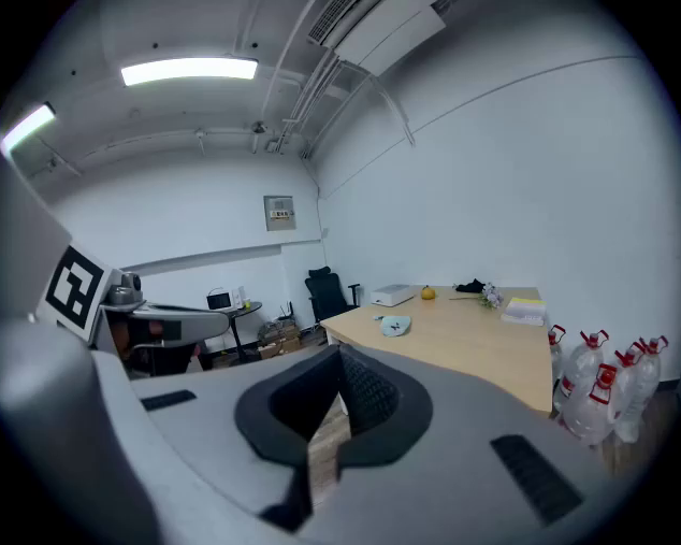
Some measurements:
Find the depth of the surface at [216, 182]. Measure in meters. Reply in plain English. From where the picture was taken, the surface at [216, 182] is about 1.74 m away.
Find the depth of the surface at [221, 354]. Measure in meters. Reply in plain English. From where the picture was taken, the surface at [221, 354] is about 1.86 m away.
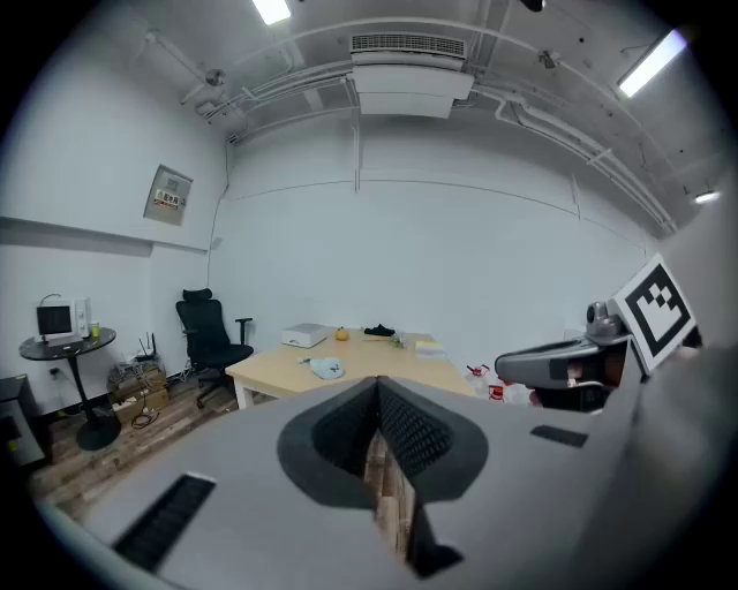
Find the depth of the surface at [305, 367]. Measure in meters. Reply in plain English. From where the picture was taken, the surface at [305, 367] is about 0.71 m away.
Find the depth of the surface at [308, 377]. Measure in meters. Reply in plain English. From where the picture was taken, the surface at [308, 377] is about 0.63 m away.
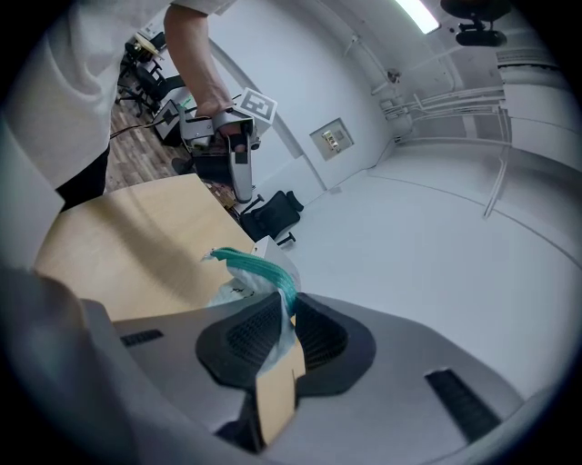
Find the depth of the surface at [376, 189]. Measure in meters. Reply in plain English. From where the picture was taken, the surface at [376, 189] is about 1.38 m away.
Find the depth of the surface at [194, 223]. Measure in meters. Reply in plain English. From where the picture was taken, the surface at [194, 223] is about 0.37 m away.
